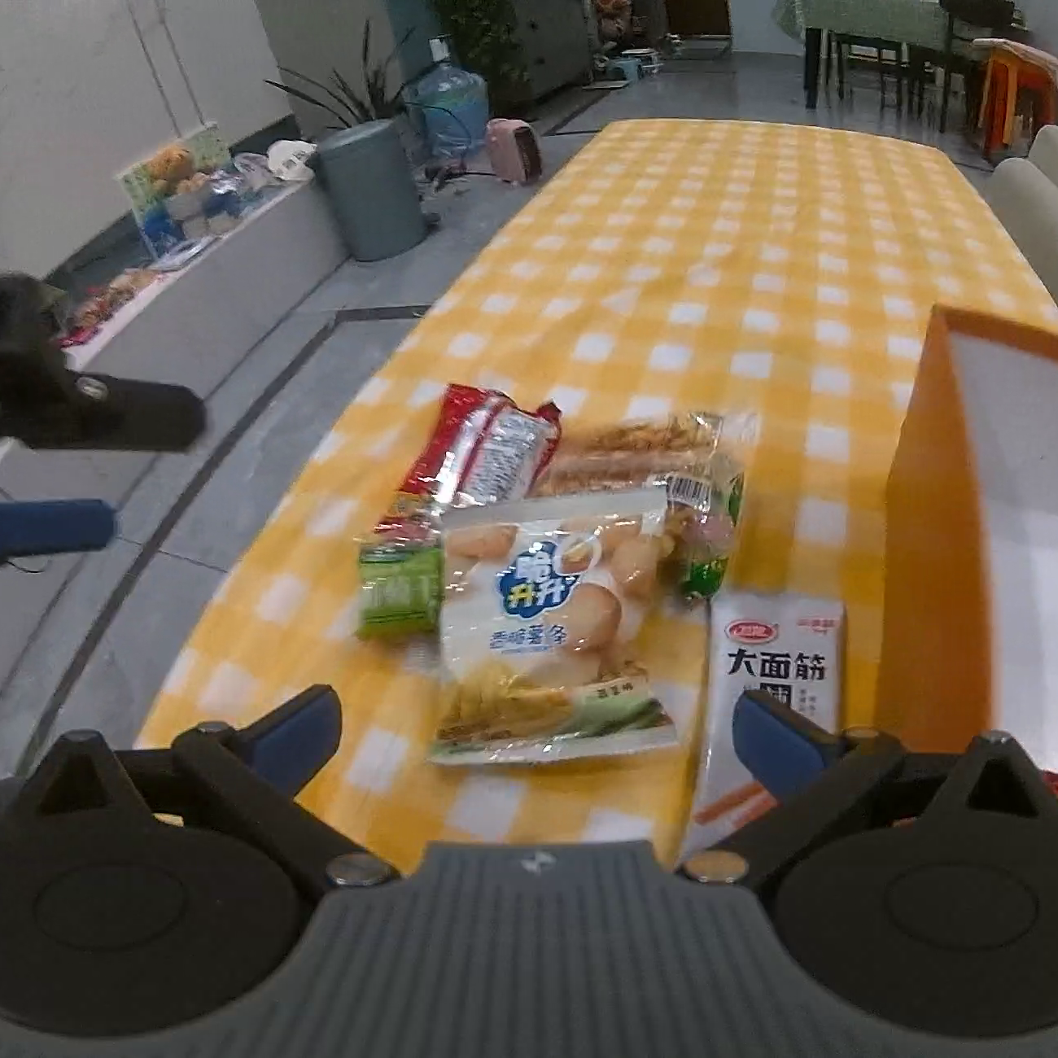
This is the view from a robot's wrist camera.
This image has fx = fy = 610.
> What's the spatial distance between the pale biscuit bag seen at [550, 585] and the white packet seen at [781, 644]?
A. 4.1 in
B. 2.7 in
A
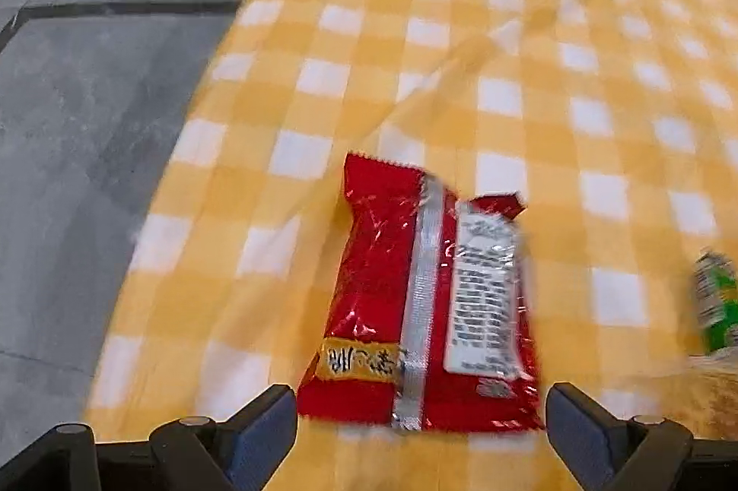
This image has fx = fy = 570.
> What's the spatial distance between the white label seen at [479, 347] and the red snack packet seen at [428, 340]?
0.7 in
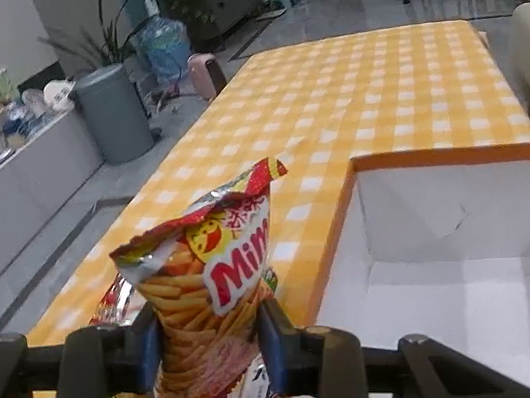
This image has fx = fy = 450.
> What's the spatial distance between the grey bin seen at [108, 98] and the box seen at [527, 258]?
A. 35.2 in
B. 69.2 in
B
